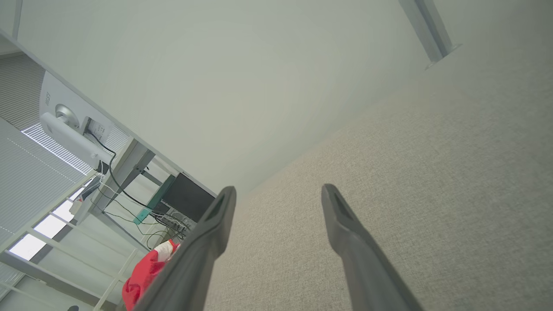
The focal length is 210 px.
* **deeper of the red-and-white scrap @ [146, 272] and the point at [49, 142]:** The point at [49, 142]
* **point-to-point distance the point at [137, 99]–the point at [497, 126]:** 928 millimeters
* **the point at [308, 102] / the red-and-white scrap @ [146, 272] distance:** 625 millimeters
* **the point at [308, 102] camera range:** 691 millimeters
* **the point at [137, 99] camera range:** 755 millimeters
